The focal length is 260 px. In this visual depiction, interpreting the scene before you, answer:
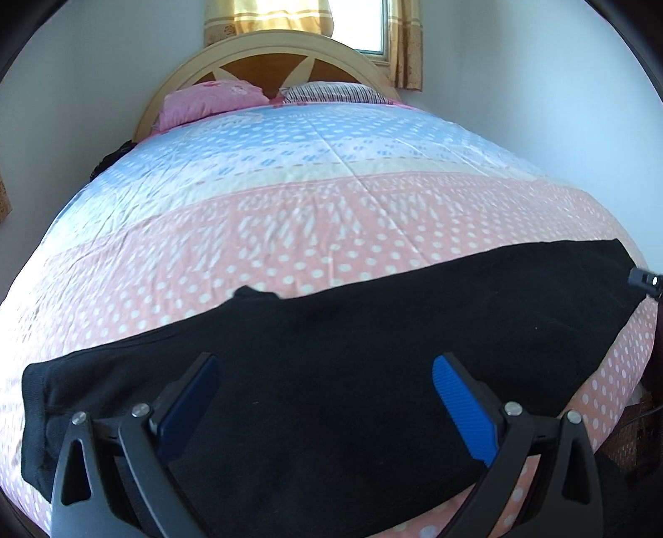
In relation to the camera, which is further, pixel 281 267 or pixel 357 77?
pixel 357 77

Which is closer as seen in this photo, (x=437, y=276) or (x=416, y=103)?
(x=437, y=276)

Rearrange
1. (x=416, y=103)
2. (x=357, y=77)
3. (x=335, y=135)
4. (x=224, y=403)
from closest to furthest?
(x=224, y=403) → (x=335, y=135) → (x=357, y=77) → (x=416, y=103)

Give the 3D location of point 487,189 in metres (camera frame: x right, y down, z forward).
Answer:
(0.265, -0.138, 0.363)

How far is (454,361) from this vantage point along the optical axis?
0.096m

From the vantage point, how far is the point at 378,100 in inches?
50.00

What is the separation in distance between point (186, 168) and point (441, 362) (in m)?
0.557

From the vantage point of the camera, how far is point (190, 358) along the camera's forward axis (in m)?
0.141

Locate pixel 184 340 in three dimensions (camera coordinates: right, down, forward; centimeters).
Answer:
(-10.1, 4.8, 15.0)

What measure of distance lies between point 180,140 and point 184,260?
2.543 ft

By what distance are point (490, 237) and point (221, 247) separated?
294mm

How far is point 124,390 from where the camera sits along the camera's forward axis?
117mm

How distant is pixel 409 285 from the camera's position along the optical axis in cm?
18.4

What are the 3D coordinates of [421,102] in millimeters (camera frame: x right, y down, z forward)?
(745, -1383, 1686)

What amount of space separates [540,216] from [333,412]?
41.7 cm

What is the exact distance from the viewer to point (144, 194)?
0.375m

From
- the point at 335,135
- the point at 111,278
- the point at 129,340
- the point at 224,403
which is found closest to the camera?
the point at 224,403

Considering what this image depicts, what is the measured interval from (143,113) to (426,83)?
2146 millimetres

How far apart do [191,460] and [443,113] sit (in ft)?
8.149

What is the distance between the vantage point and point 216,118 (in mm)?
954

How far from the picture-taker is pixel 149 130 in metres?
1.241

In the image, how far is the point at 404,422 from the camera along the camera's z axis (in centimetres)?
11.8

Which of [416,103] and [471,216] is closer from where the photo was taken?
[471,216]
